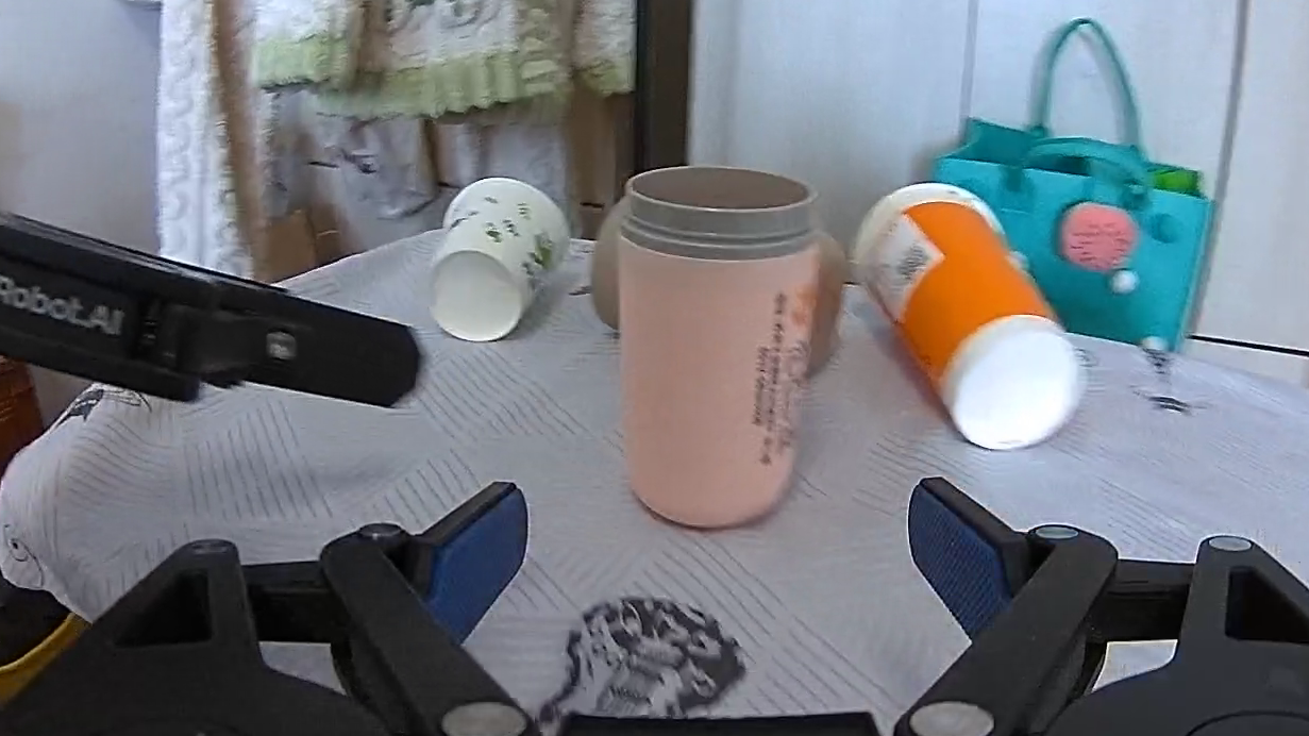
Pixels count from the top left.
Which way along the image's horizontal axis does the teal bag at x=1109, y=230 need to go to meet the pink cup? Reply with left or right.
left

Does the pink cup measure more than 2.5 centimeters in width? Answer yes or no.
yes

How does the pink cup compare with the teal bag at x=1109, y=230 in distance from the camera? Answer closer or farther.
closer

